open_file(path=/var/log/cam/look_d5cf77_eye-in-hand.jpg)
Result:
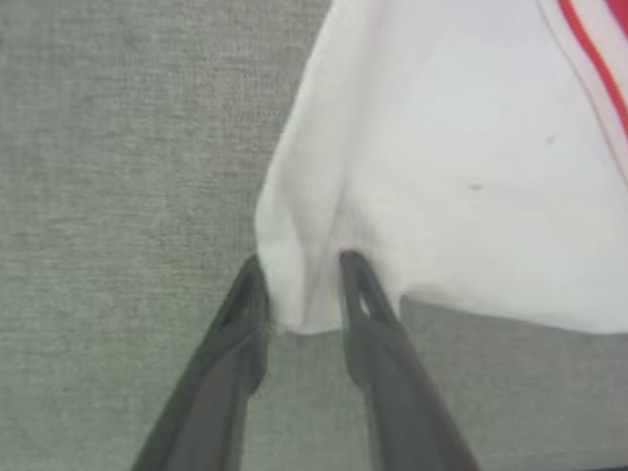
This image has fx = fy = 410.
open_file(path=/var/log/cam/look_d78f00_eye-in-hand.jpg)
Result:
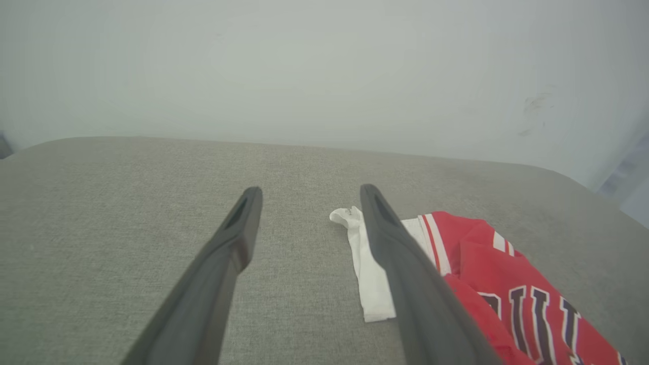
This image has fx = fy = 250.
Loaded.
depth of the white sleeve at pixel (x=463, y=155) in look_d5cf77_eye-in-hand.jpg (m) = 0.11
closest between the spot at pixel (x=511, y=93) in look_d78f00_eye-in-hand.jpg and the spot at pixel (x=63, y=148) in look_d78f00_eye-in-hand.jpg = spot at pixel (x=63, y=148) in look_d78f00_eye-in-hand.jpg
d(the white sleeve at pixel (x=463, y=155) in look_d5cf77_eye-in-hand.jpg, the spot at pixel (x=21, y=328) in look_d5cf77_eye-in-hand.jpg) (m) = 0.13
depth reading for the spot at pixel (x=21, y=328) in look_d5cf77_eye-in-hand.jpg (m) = 0.11
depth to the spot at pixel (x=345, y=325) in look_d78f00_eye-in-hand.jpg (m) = 0.20
